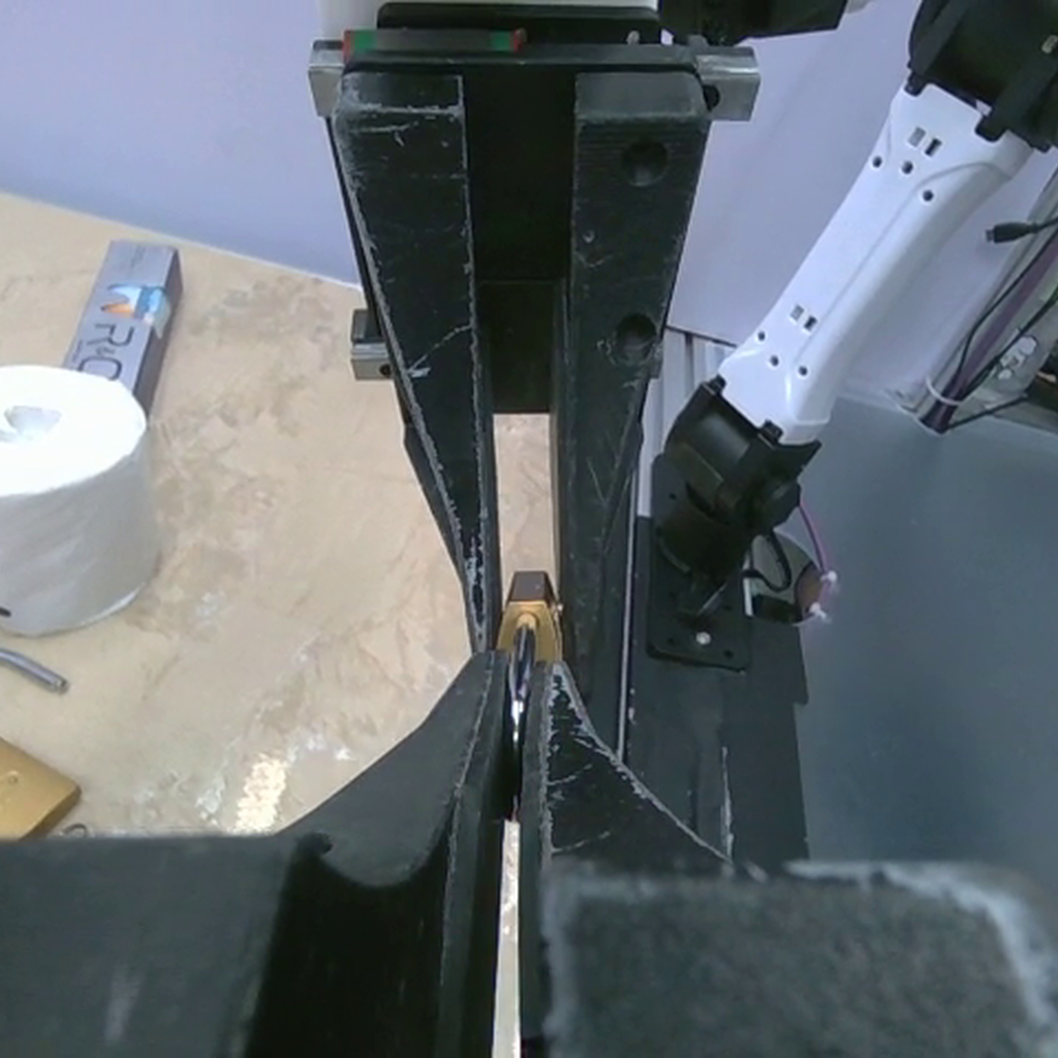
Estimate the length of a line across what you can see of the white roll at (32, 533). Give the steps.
Real size ≈ 14.5 cm
Endpoints: (13, 366), (44, 633)
Size in pixels = √((44 − 13)² + (633 − 366)²) = 269 px
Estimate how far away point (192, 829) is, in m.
0.431
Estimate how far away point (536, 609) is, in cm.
17.1
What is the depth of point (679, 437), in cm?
55.4
